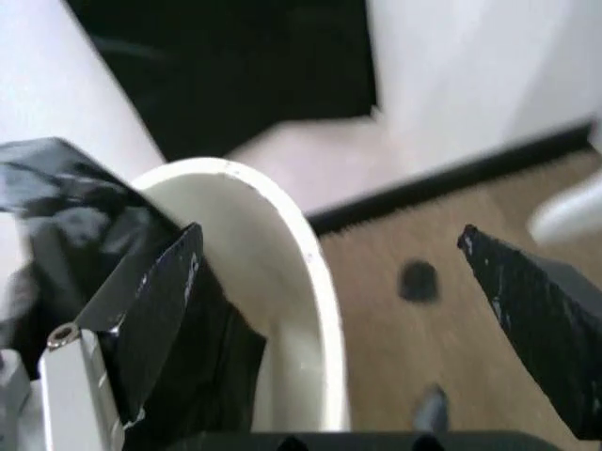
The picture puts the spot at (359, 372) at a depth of 0.471 meters.
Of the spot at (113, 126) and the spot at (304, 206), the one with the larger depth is the spot at (304, 206).
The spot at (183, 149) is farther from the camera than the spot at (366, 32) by 0.079 meters.
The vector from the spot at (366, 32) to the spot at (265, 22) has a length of 0.116 meters.
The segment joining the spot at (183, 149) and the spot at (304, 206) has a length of 0.228 meters.
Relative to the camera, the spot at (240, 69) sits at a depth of 0.388 meters.
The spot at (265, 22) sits 0.353 meters from the camera.
